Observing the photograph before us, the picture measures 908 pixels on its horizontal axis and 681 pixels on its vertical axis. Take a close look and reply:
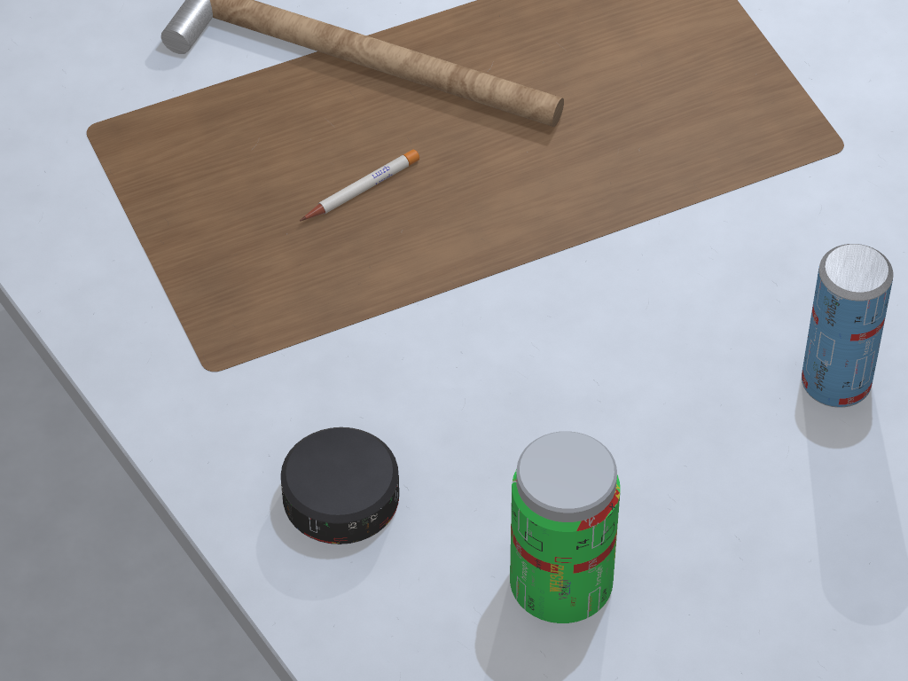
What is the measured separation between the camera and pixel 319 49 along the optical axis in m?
2.166

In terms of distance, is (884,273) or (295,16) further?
(295,16)

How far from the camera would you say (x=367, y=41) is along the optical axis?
2152 mm

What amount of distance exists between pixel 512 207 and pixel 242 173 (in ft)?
0.725

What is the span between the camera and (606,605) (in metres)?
1.836

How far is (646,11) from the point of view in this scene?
2.209 meters

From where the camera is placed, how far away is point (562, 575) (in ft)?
5.814

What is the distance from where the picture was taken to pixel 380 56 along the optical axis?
7.040ft

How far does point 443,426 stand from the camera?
76.19 inches

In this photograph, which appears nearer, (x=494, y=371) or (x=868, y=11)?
(x=494, y=371)

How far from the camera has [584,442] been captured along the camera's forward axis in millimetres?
1753

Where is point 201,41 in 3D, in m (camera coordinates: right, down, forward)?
(-0.213, -0.252, 2.190)

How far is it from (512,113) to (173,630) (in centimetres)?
72.6

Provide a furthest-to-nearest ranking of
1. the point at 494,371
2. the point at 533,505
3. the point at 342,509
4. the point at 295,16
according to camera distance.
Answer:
the point at 295,16
the point at 494,371
the point at 342,509
the point at 533,505

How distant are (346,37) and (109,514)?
70.9cm

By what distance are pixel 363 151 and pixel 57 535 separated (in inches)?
28.21

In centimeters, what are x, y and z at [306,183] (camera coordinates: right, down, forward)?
(-11.9, -12.7, 208.8)

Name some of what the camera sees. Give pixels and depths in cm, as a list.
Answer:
- jar [564,527]: 173.1 cm
